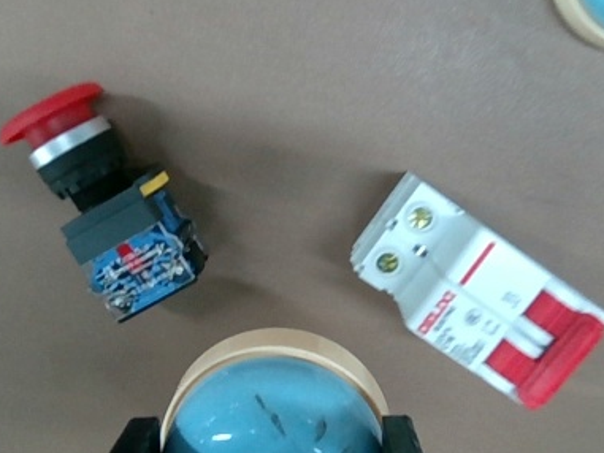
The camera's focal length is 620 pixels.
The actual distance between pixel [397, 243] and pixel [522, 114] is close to eight centimetres.
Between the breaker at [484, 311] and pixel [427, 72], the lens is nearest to the breaker at [484, 311].
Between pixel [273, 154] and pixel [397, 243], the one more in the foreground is pixel [397, 243].
